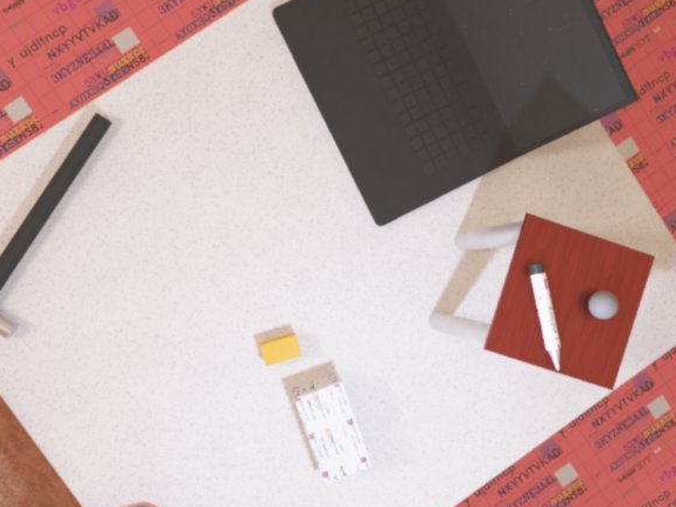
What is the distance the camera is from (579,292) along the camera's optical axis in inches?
30.02

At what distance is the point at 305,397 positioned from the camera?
0.930 metres

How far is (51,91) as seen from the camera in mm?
1810

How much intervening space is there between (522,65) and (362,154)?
24.2 centimetres

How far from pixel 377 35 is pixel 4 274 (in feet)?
1.970

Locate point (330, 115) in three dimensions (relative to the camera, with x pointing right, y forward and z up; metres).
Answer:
(-0.010, 1.008, 0.191)

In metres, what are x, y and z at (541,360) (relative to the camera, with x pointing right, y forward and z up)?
(0.215, 0.757, -0.113)

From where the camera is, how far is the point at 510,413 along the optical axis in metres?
1.038

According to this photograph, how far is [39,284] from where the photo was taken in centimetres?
97.3

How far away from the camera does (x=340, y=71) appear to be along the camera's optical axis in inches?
39.78

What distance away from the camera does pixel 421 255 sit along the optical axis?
3.377ft

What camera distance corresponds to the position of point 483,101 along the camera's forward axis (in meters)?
1.031

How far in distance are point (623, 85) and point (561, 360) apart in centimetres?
34.5

